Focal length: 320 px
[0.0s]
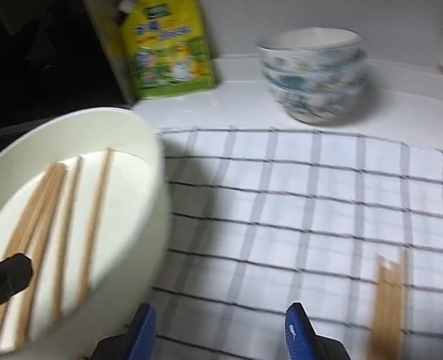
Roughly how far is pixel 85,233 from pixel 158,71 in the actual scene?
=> 11.4 inches
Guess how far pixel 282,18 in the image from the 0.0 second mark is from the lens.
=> 15.6 inches
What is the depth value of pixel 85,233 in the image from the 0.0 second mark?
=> 11.0 inches
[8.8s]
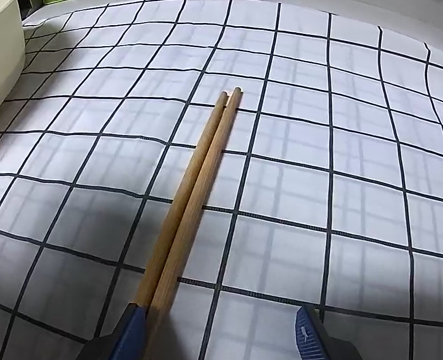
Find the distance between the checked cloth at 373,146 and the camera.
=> 7.3 inches
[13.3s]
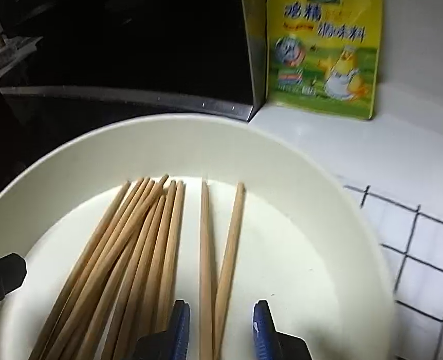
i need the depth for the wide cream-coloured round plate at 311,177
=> 7.3 inches
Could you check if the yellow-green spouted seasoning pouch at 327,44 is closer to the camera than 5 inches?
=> No
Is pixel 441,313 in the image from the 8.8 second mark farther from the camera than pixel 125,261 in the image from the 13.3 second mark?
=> No
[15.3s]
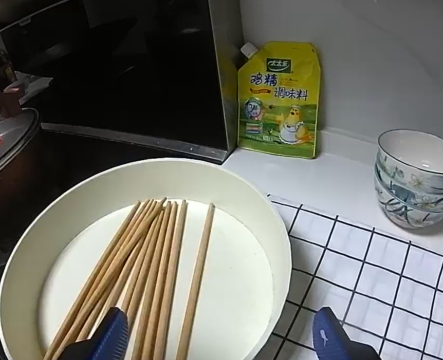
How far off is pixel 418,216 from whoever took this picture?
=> 12.2 inches
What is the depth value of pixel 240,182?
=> 12.9 inches
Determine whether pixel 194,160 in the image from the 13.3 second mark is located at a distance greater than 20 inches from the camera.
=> No
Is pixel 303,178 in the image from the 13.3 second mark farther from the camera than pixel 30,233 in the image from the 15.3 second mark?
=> No
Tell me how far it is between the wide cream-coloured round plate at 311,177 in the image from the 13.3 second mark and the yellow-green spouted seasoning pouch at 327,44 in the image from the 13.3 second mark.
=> 8.0 inches
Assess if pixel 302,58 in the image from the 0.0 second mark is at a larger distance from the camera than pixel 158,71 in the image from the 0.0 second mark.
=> No
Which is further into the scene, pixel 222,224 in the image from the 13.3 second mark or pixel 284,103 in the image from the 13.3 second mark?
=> Pixel 284,103 in the image from the 13.3 second mark
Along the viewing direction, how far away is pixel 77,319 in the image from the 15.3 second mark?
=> 10.6 inches
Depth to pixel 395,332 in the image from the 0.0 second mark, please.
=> 7.2 inches
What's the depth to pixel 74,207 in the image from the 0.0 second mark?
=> 12.2 inches
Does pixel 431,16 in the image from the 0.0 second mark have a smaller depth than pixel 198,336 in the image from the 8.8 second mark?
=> No
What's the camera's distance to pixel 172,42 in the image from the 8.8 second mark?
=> 10.3 inches
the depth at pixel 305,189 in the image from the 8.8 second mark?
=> 6.4 inches
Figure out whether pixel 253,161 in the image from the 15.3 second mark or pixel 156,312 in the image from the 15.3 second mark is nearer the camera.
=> Pixel 156,312 in the image from the 15.3 second mark
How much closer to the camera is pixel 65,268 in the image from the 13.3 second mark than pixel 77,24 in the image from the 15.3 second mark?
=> 9.8 inches
